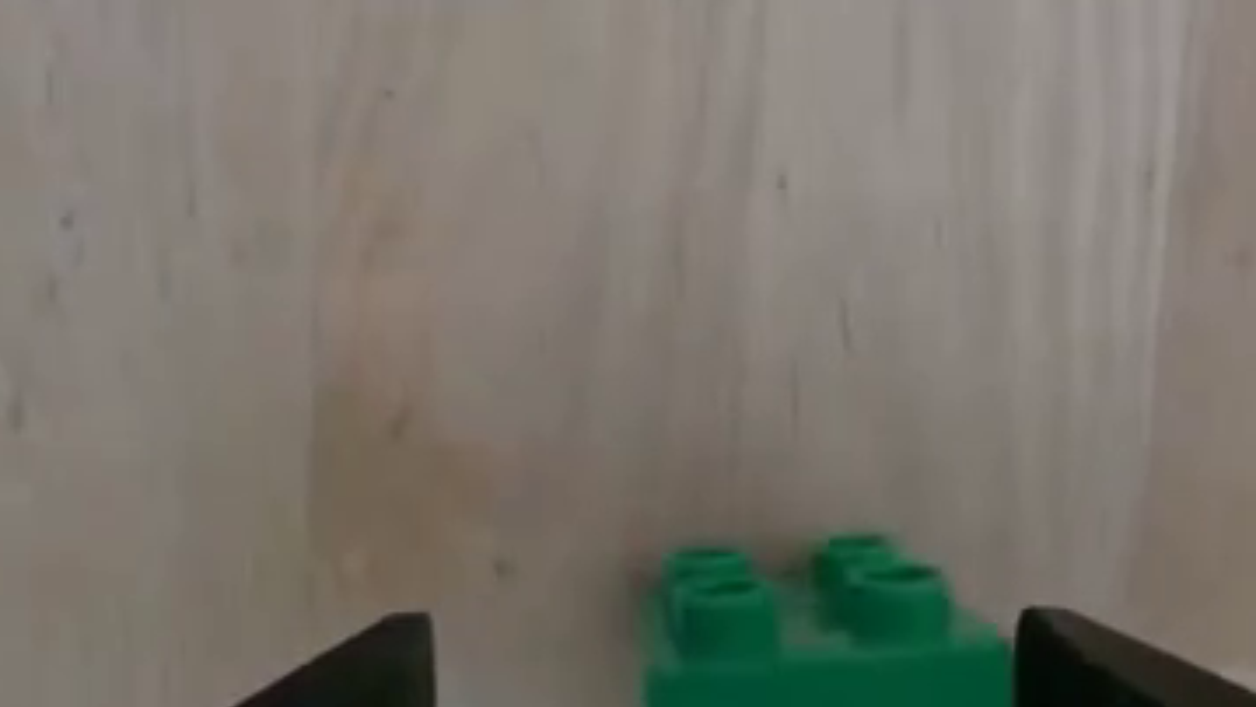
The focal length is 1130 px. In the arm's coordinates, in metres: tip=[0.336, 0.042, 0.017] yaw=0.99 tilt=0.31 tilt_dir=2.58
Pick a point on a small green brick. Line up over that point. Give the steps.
Small green brick: at (827, 680)
Where the gripper would land: (719, 653)
Offset right in the image ≈ 0.008 m
Offset up in the image ≈ 0.000 m
Image right, in the arm's axes = (cos(yaw), sin(yaw)) = (cos(0.99), sin(0.99)) = (0.549, 0.836)
Image up, in the arm's axes = (-sin(yaw), cos(yaw)) = (-0.836, 0.549)
Move = offset right · image right + offset up · image up = 0.008 · (0.549, 0.836) + 0.000 · (-0.836, 0.549) = (0.004, 0.007) m
Goal = tip + move = (0.336, 0.042) + (0.004, 0.007) = (0.340, 0.049) m
Length of the move = √(0.004² + 0.007²) = 0.008 m
Lined up already (within 0.02 m)? 0.008 < 0.02, so yes
